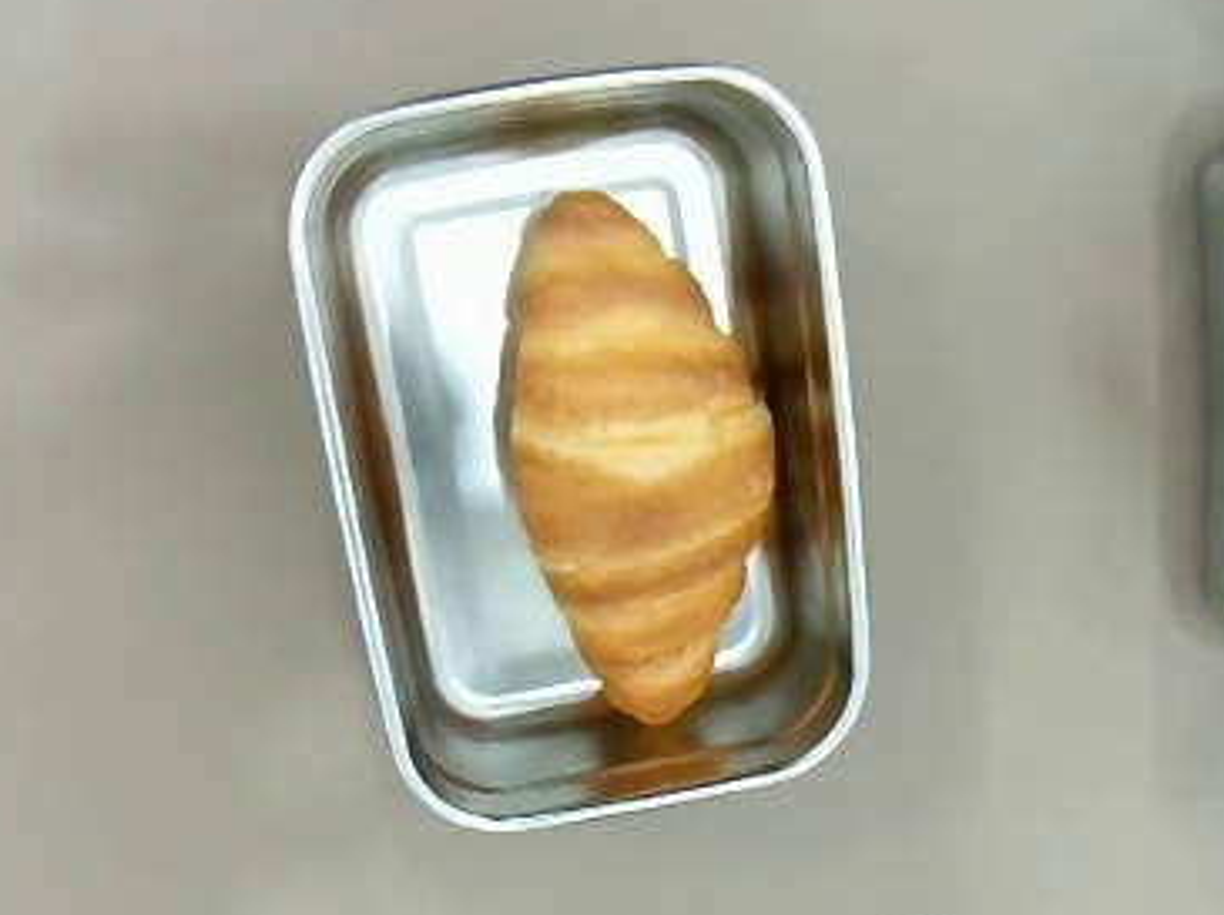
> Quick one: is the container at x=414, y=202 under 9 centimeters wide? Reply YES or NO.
NO
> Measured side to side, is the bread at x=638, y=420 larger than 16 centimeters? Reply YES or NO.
NO
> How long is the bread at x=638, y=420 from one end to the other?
13.6 centimeters
